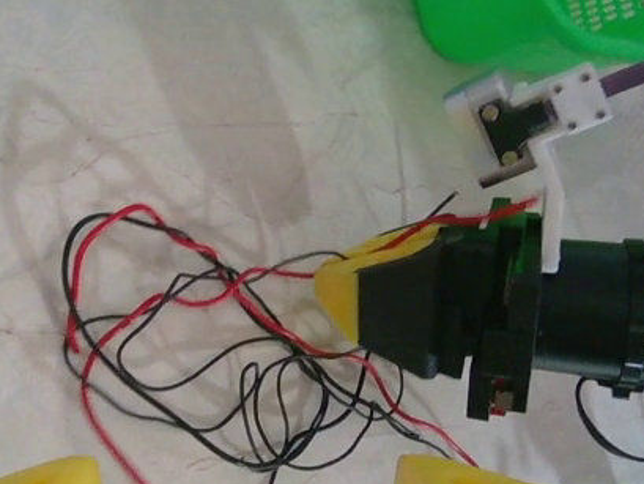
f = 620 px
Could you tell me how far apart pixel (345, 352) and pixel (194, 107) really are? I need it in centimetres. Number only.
14.9

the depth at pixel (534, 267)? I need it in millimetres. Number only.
238

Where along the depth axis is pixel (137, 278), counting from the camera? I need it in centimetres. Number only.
26.1

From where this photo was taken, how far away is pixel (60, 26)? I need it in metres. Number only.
0.259

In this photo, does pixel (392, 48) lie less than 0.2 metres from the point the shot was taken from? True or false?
False

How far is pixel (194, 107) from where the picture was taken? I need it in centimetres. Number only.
29.9

